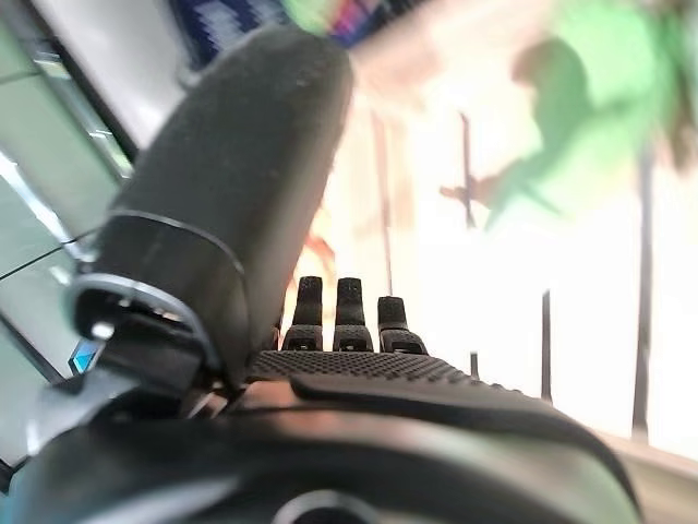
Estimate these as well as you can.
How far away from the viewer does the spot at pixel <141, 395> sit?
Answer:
about 49 millimetres
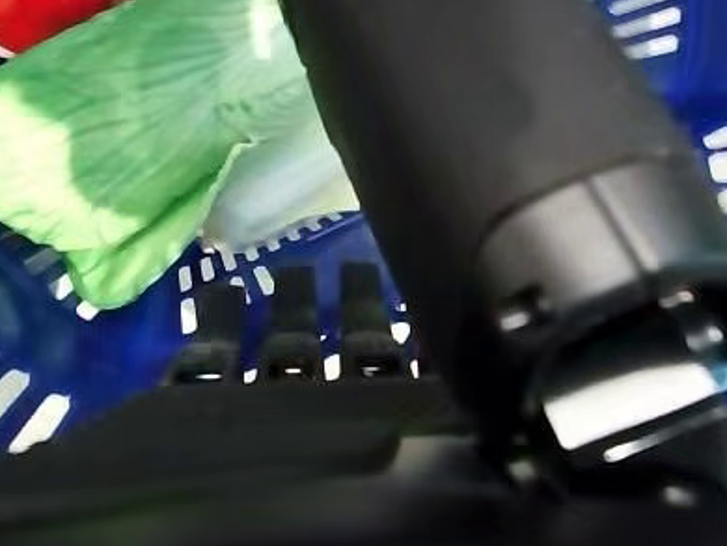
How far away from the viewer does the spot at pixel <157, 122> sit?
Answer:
about 239 millimetres
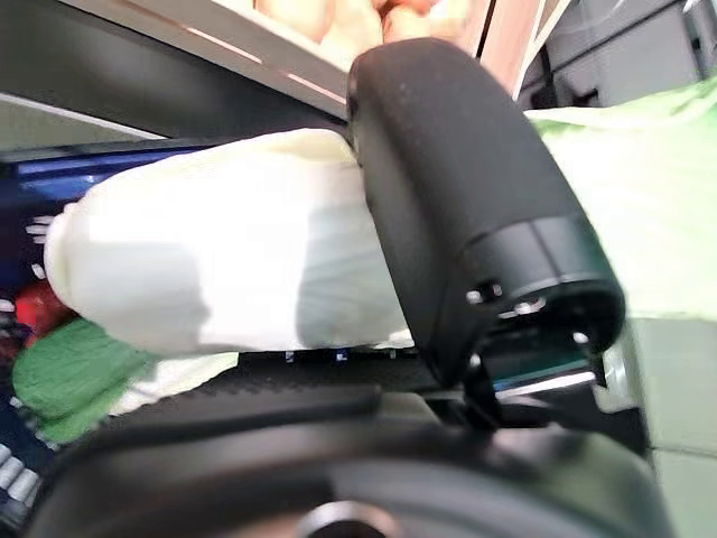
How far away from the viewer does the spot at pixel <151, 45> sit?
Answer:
about 264 millimetres
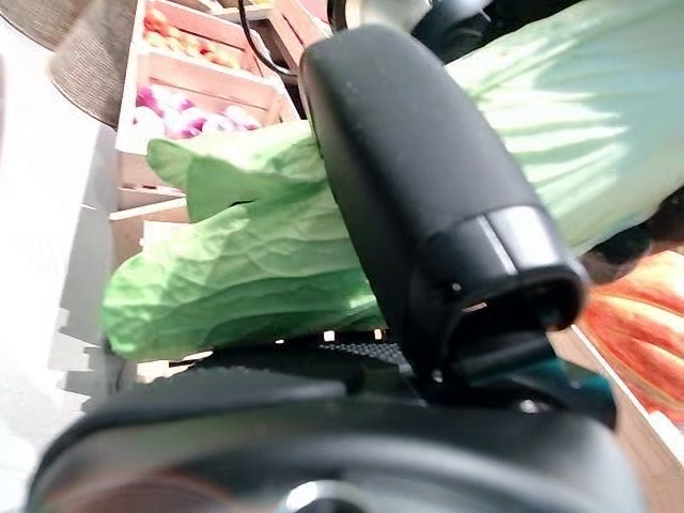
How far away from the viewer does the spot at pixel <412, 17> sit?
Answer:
about 176 millimetres
